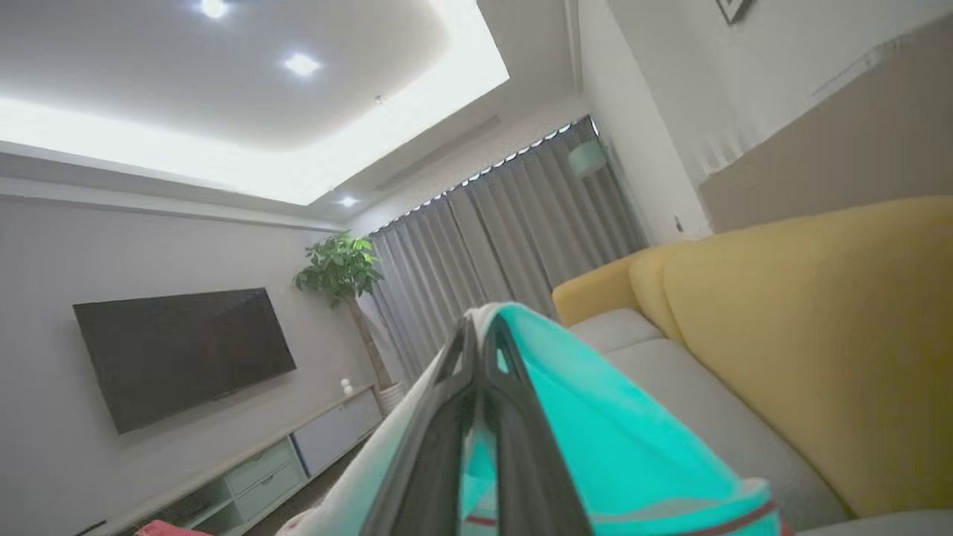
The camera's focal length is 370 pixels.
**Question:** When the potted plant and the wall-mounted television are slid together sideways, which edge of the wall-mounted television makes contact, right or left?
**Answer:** right

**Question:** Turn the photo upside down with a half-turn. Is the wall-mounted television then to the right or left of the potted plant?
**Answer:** right

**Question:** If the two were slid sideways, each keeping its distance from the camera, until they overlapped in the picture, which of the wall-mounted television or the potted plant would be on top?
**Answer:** the wall-mounted television

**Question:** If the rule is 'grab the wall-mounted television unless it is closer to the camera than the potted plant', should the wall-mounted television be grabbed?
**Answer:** no

